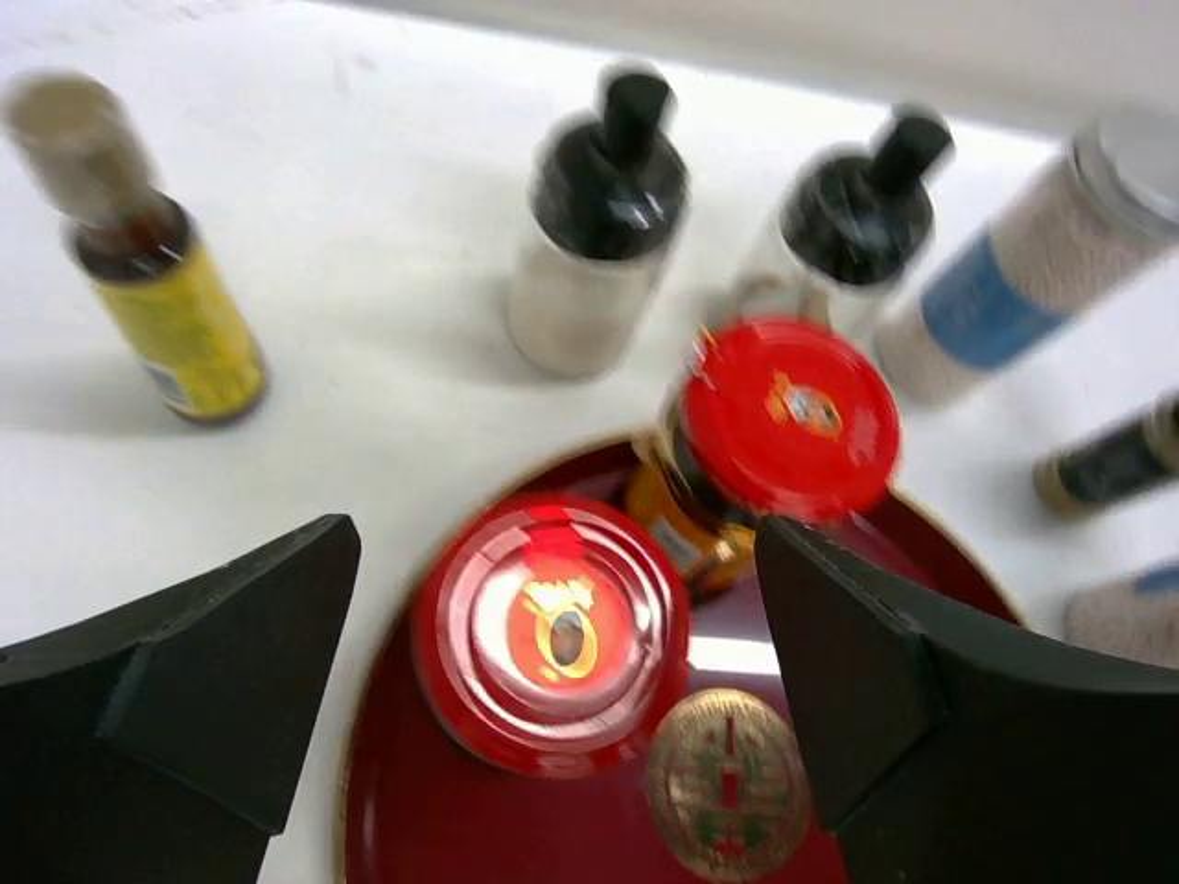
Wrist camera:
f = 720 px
### closest to cam between the yellow-labelled bottle at <133, 238> and the small dark black-capped bottle at <1132, 459>?
yellow-labelled bottle

### Width of the yellow-labelled bottle at <133, 238> greater than 70 millimeters? Yes or no?
no

### Jaw opening for the red-capped jar at <549, 616>? (Unit: millimeters) Number only.
64

### Let me know the depth of the red plate at <431, 814>. (Unit: millimeters) Number only.
267

### What's the spatial distance between the yellow-labelled bottle at <133, 238> and the red plate at <431, 814>? (Unit: millimeters) Number only.
222

